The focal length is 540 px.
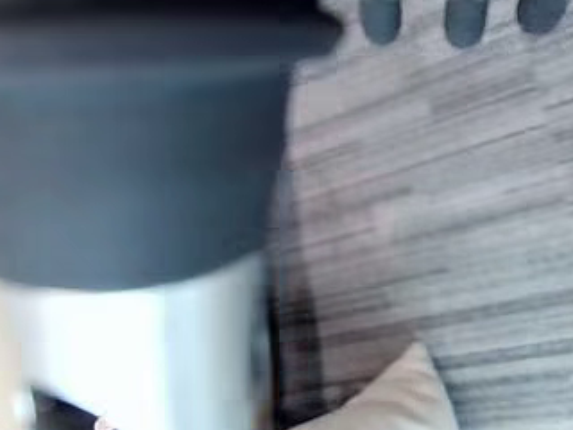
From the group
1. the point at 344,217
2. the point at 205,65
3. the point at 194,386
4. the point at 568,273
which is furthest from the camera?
the point at 344,217

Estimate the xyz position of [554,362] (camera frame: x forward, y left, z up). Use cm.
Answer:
(50.3, -26.0, -14.5)

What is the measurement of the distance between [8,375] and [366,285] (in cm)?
35.1

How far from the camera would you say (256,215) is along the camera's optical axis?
5.9 cm

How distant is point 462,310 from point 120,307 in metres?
0.551

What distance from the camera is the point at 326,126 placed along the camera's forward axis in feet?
2.233

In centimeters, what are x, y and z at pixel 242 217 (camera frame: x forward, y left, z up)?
(5.8, 0.4, 0.0)

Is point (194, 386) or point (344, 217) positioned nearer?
point (194, 386)

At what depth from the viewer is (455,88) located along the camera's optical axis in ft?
1.890

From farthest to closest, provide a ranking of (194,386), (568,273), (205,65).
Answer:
(568,273) > (194,386) > (205,65)

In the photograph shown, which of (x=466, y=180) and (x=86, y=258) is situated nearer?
(x=86, y=258)

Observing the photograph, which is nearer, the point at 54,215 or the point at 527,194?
the point at 54,215

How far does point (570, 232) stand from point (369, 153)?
24.8 centimetres

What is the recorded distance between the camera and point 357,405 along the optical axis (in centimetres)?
53.7

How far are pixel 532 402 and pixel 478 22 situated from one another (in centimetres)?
47.1

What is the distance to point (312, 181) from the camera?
27.18 inches

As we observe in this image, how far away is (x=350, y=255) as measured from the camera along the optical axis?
651mm

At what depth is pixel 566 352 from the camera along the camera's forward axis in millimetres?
496

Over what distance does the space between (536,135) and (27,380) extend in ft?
1.786

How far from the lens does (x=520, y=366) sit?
0.523 m

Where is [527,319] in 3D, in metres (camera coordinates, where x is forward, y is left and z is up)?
(0.520, -0.241, -0.107)

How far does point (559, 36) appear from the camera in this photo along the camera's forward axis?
508 mm

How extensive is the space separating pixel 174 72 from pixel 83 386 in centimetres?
3.9
